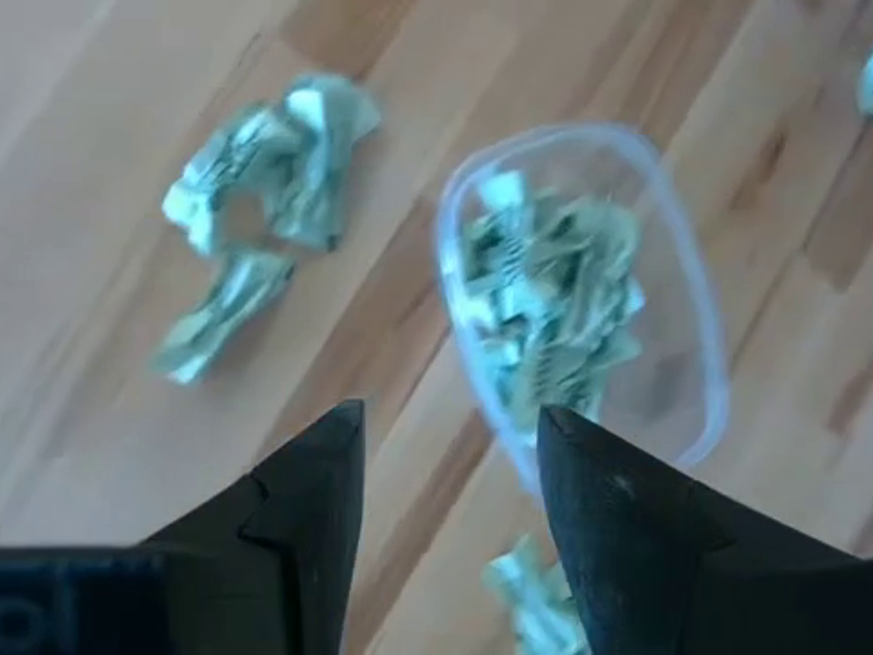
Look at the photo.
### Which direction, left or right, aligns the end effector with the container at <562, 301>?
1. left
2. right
2.

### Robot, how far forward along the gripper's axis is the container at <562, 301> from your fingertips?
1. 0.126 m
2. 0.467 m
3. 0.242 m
1.

